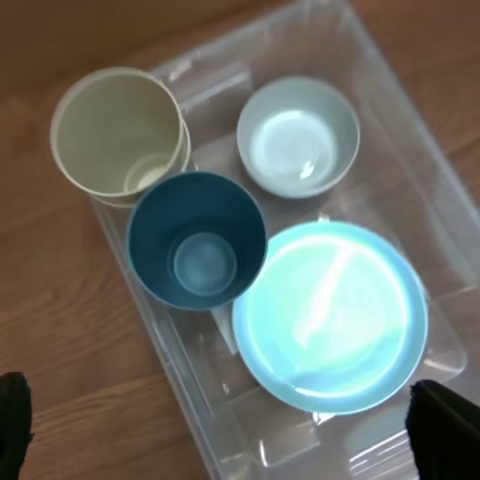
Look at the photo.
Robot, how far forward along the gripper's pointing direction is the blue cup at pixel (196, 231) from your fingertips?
About 12.4 inches
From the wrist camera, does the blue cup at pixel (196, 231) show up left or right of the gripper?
Left
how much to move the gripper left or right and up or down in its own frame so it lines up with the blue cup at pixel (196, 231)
Left by 1.0 inches, then down by 4.2 inches
